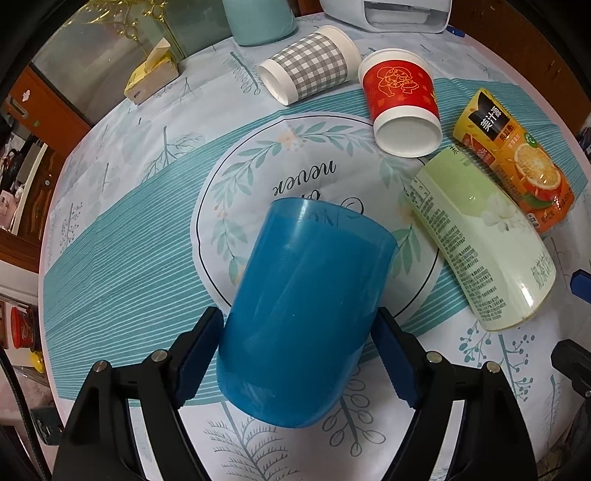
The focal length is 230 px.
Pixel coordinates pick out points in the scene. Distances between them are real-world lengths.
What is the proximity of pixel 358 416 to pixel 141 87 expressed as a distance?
20.84 inches

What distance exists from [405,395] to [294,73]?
231 millimetres

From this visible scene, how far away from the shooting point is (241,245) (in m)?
0.163

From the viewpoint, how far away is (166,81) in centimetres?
27.5

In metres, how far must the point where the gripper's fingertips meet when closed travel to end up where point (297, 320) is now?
0.044

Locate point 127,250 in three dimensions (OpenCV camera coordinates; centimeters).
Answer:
(-16.8, -0.1, 18.5)

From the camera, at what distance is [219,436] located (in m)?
0.124

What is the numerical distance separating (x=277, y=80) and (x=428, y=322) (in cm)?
22.3

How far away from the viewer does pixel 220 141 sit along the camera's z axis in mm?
199

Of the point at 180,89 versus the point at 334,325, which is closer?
the point at 334,325

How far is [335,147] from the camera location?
17.3cm

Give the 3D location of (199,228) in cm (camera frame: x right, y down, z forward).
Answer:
(-7.7, -1.8, 17.4)

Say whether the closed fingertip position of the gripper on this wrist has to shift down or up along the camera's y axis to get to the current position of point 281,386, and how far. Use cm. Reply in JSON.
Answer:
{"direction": "down", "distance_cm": 2.2}

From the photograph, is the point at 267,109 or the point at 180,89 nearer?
the point at 267,109

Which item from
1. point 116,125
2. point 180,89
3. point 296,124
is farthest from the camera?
point 116,125

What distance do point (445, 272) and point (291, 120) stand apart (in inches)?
7.25

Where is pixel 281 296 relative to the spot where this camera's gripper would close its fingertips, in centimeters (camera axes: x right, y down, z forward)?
(-0.5, -1.7, -4.1)

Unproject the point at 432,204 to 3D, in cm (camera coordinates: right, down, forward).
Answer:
(7.7, -2.6, 10.8)

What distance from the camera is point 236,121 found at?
0.205 metres

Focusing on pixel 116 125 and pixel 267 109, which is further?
pixel 116 125

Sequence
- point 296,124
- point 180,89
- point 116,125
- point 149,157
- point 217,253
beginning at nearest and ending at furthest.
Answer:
point 217,253 < point 296,124 < point 149,157 < point 180,89 < point 116,125

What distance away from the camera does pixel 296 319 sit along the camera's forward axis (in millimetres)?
87

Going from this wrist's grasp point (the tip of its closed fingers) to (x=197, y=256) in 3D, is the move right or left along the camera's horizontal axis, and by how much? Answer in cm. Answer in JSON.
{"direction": "left", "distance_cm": 7.5}

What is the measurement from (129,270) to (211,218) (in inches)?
4.07

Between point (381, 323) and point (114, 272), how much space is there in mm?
242

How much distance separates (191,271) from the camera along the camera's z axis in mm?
164

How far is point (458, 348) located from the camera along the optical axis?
11.5cm
